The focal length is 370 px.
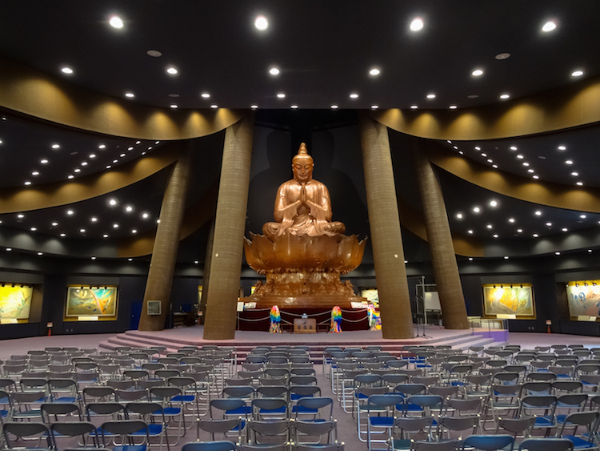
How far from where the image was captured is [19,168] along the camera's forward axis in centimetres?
1291

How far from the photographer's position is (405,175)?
21859mm

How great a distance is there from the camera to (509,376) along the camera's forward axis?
5.53 metres

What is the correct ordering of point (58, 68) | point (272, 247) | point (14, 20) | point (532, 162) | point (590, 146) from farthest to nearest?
1. point (272, 247)
2. point (532, 162)
3. point (590, 146)
4. point (58, 68)
5. point (14, 20)

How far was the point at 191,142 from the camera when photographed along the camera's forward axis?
17.2m

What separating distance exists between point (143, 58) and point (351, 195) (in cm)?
1797

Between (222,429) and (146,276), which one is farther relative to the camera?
(146,276)

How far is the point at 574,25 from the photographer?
7.48 meters

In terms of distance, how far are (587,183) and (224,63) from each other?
539 inches

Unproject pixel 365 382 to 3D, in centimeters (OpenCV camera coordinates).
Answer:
(96, 230, 546)

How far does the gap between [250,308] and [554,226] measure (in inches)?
605

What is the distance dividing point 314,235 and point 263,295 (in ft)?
12.2

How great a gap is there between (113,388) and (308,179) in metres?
15.9

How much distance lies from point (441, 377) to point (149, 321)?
42.7ft

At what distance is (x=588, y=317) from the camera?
2003 centimetres

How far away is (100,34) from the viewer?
795cm

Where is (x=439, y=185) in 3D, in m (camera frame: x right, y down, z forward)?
(6.49, -1.86, 17.34)

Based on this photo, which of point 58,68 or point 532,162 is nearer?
point 58,68

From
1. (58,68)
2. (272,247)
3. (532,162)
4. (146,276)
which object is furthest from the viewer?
(146,276)

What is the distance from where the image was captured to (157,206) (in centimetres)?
2045

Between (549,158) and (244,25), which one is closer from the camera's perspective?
(244,25)

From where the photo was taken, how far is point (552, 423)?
13.9 ft

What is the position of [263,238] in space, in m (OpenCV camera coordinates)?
(-1.78, 0.63, 18.25)
